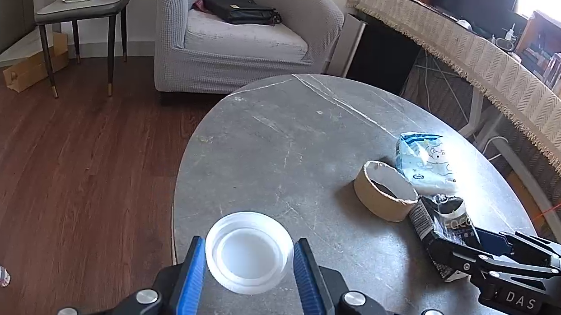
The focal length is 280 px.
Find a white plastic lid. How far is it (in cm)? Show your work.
Position in the image: (249, 258)
Edge pixels: (249, 211), (249, 295)
Span in the image = 295 − 211 = 84 px
True span ≈ 4.0 cm
Depth = focal length × true span ÷ span in the image = 280 × 4.0 ÷ 84 = 13.3 cm
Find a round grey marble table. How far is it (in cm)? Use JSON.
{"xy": [296, 145], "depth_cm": 24.4}
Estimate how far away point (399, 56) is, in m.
1.389
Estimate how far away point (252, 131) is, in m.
0.247
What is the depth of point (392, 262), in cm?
17.4
